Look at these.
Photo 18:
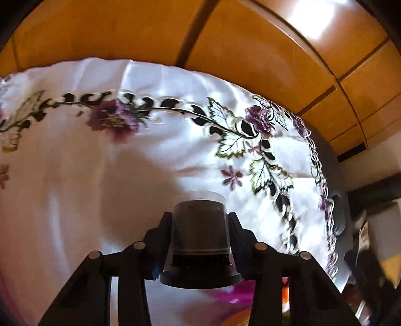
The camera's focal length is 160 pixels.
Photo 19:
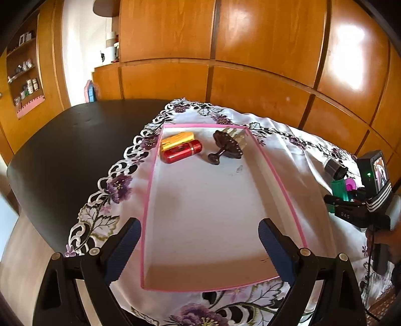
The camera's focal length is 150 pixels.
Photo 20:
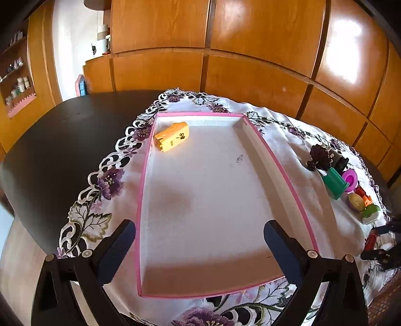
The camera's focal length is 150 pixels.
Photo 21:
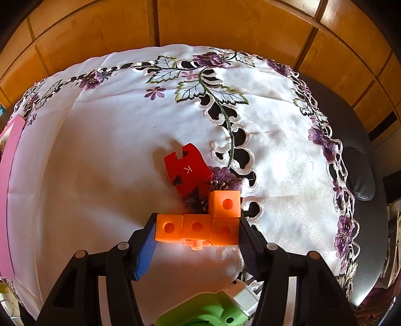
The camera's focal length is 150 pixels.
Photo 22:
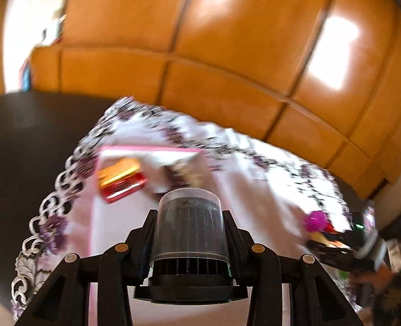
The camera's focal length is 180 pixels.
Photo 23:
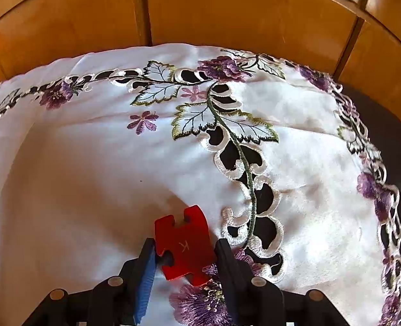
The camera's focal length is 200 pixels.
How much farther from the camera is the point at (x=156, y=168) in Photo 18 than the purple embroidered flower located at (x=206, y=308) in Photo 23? 4.2 cm
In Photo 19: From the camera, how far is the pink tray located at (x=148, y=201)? 17.6 cm
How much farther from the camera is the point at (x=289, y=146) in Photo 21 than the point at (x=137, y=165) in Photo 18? 2.9 cm
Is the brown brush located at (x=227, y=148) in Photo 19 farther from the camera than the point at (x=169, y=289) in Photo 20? yes
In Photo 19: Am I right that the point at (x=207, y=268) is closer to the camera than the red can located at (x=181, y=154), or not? yes
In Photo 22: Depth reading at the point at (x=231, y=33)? 35.7 cm
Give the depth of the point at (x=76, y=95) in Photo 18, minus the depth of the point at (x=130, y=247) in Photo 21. 5.0 cm
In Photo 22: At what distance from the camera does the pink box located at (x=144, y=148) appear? 28.4 cm
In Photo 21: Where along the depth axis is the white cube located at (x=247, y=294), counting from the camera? 7.8 cm
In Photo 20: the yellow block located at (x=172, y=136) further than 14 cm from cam yes
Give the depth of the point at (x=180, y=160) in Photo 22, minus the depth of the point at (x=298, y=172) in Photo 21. 17.5 cm
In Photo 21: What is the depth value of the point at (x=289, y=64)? 28.0 cm
